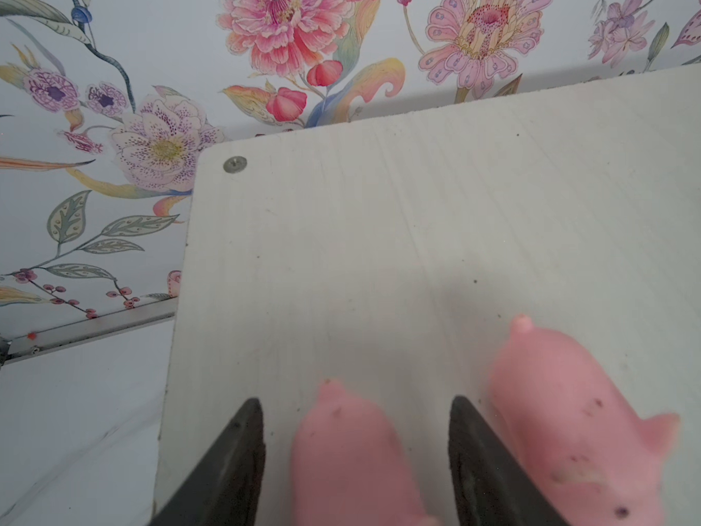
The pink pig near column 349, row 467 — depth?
About 7.9 centimetres
